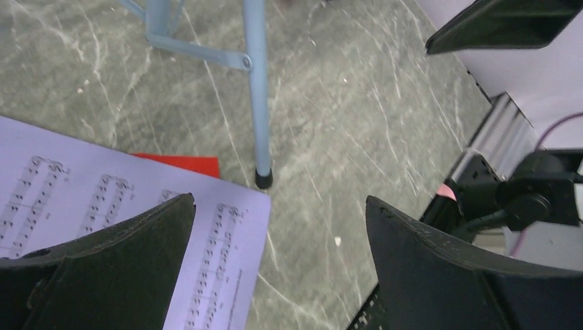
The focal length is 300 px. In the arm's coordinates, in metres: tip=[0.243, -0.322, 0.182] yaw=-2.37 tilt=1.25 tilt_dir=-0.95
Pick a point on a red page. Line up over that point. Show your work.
Red page: pixel (203, 165)
Going straight down, the gripper lands at: (216, 232)
Offset right in the picture ≈ -0.018 m
Offset up in the picture ≈ 0.068 m
Picture right, in the arm's axes = (cos(yaw), sin(yaw)) = (cos(-2.37), sin(-2.37)) = (-0.717, -0.697)
Picture up, in the arm's axes = (-sin(yaw), cos(yaw)) = (0.697, -0.717)
Move = offset right × picture right + offset up × picture up = -0.018 × (-0.717, -0.697) + 0.068 × (0.697, -0.717) = (0.060, -0.036) m
Target = tip + move = (0.243, -0.322) + (0.060, -0.036) = (0.303, -0.358) m
Distance to move = √(0.060² + (-0.036)²) = 0.070 m
Already lined up (within 0.02 m)? 0.070 ≥ 0.02, so no
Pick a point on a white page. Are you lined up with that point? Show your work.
White page: pixel (78, 185)
Going straight down, the gripper lands at: (216, 232)
Offset right in the picture ≈ -0.120 m
Offset up in the picture ≈ 0.033 m
Picture right, in the arm's axes = (cos(yaw), sin(yaw)) = (cos(-2.37), sin(-2.37)) = (-0.717, -0.697)
Picture up, in the arm's axes = (-sin(yaw), cos(yaw)) = (0.697, -0.717)
Move = offset right × picture right + offset up × picture up = -0.120 × (-0.717, -0.697) + 0.033 × (0.697, -0.717) = (0.109, 0.060) m
Target = tip + move = (0.243, -0.322) + (0.109, 0.060) = (0.352, -0.262) m
Distance to move = √(0.109² + 0.060²) = 0.124 m
Lined up (within 0.02 m)? 0.124 ≥ 0.02, so no
